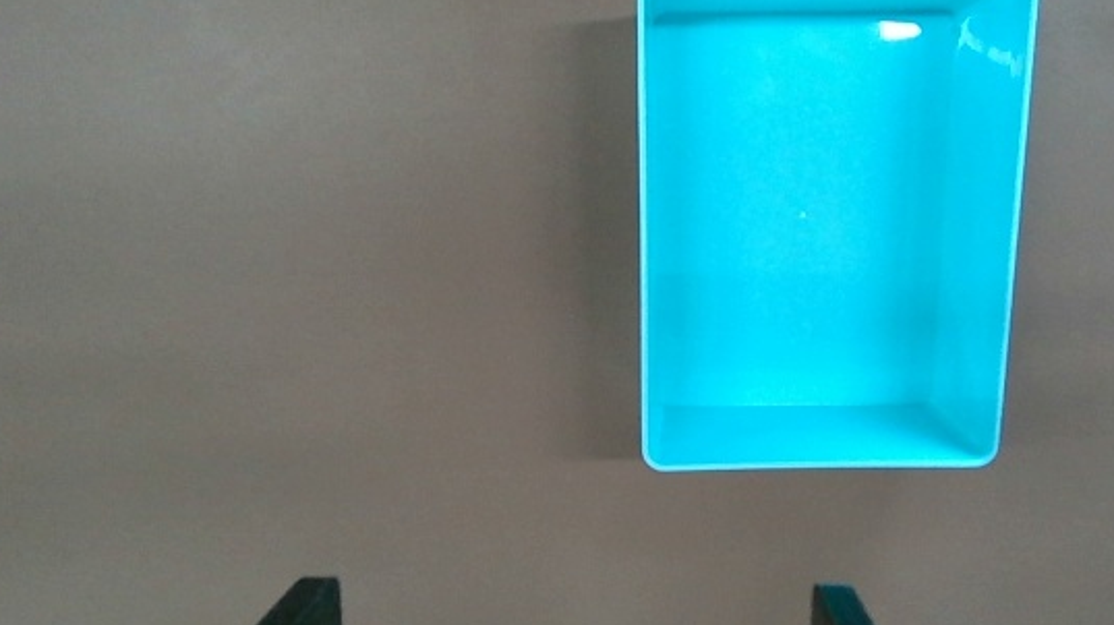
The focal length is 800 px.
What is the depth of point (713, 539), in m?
0.661
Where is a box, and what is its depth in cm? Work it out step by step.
Position in the image: (988, 224)
Opposite edges: (640, 218), (1019, 218)
Size in the image = 1019 - 640 = 379 px
True size: about 26.0 cm
Distance = focal length * true size / size in the image = 800 * 26.0 / 379 = 54.9 cm
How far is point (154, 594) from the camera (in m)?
0.673
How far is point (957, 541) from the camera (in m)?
0.660
